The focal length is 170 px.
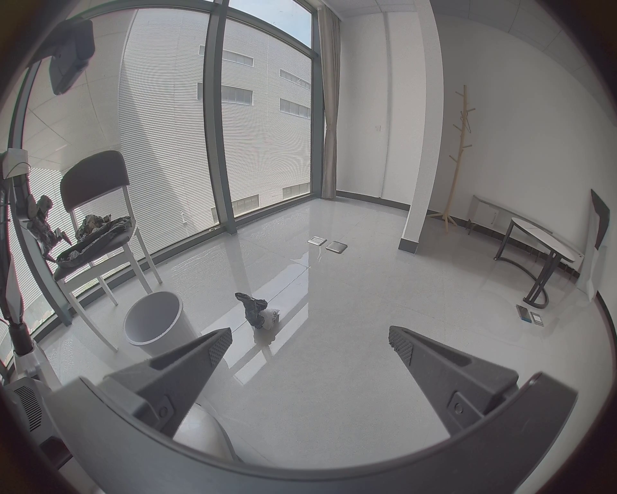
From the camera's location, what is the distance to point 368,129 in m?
1.867

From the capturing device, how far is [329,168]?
213.9 cm

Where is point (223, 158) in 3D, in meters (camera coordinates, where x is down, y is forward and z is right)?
(-0.675, 1.078, -0.642)

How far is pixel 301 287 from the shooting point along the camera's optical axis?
2.792ft

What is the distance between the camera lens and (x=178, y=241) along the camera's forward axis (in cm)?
113.5

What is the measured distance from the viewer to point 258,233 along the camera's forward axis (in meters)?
1.391

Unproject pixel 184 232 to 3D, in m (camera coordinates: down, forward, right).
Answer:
(-0.130, 1.157, -1.009)

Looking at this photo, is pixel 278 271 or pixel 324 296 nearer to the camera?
pixel 324 296

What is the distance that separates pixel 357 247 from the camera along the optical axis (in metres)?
1.196

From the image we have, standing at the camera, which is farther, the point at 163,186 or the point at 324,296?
the point at 163,186

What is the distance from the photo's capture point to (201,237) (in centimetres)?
121.9

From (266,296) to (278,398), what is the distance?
1.506ft

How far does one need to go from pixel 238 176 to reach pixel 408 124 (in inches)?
82.46

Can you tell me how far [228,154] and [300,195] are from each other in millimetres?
1152

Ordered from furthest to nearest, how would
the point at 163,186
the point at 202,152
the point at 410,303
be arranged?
the point at 202,152 > the point at 163,186 > the point at 410,303

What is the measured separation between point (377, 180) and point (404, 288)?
71.60 inches

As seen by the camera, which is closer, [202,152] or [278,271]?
[278,271]

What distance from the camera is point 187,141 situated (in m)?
0.938

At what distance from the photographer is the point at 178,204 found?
3.472 ft

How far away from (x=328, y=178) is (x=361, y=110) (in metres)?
1.073

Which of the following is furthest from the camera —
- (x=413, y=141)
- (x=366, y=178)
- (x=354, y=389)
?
(x=366, y=178)

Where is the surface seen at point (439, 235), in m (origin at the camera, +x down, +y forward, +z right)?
(-0.126, 1.408, 1.328)

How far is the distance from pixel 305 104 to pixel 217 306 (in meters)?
2.409
